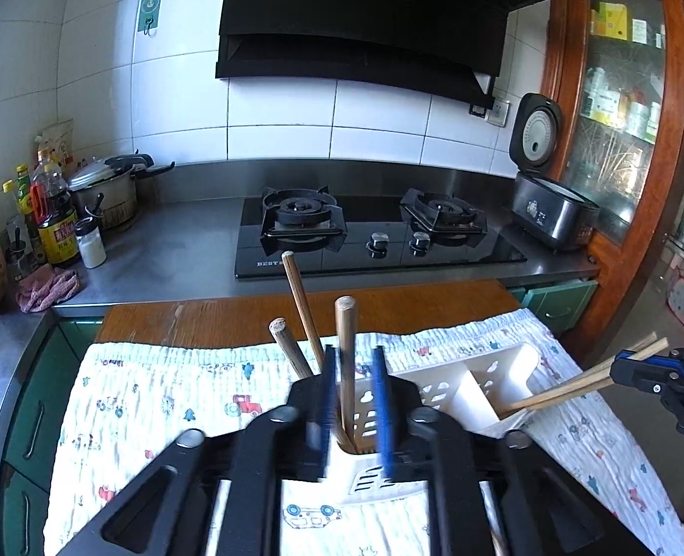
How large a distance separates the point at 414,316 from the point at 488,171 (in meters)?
0.901

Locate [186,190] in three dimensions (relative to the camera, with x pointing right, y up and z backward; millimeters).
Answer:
(-491, 275, -848)

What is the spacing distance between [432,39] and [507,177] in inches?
26.17

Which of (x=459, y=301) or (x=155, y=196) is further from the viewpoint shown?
(x=155, y=196)

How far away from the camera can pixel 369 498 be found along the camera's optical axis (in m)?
0.233

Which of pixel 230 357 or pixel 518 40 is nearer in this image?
pixel 230 357

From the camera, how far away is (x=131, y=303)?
0.450 meters

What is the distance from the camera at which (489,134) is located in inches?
38.93

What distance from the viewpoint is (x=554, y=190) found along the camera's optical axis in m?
0.766

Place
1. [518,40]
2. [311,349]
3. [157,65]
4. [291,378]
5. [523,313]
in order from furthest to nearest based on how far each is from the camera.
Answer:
[518,40] → [157,65] → [523,313] → [311,349] → [291,378]

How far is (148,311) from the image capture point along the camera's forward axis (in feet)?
1.446

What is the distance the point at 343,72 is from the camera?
73.4 centimetres

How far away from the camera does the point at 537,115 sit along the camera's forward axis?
2.606 ft

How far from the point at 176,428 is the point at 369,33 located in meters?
0.959

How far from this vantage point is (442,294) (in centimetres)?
55.3

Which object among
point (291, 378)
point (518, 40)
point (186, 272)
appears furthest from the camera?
point (518, 40)

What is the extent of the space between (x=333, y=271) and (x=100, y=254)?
0.550 metres

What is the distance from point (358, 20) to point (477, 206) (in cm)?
78.5

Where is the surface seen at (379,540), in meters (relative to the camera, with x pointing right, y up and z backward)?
(0.032, -0.245, -0.205)

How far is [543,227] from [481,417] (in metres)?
0.831

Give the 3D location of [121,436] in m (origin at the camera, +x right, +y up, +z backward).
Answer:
(-0.263, -0.185, -0.254)

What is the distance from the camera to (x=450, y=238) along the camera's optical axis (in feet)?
2.600
